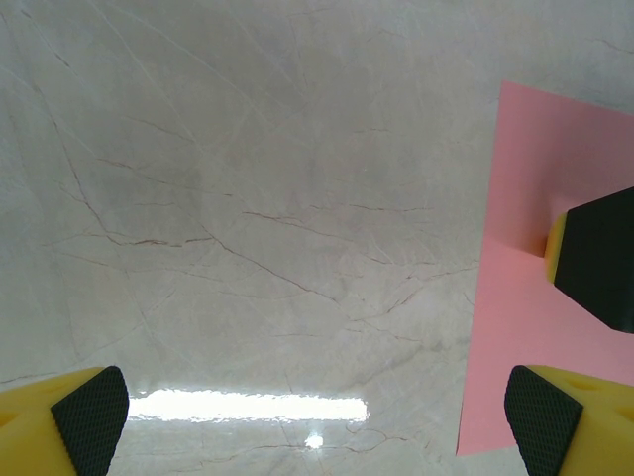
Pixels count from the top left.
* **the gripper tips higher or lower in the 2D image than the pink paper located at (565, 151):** Lower
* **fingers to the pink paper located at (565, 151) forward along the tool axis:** 14.4 cm
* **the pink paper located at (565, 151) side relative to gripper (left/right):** Right
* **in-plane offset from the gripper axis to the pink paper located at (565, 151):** Right by 13.9 cm, up by 2.3 cm
